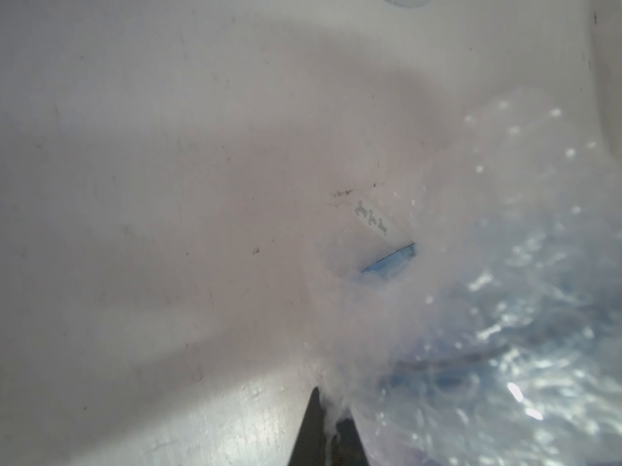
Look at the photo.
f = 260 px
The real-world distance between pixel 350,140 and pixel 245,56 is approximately 6.3 centimeters.
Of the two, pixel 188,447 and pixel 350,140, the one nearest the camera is pixel 188,447.
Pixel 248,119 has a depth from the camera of 11.9 centimeters.
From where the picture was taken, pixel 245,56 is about 12.0 centimeters away.
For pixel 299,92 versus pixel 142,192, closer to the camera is pixel 142,192.
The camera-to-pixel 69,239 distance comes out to 9.0 centimeters.
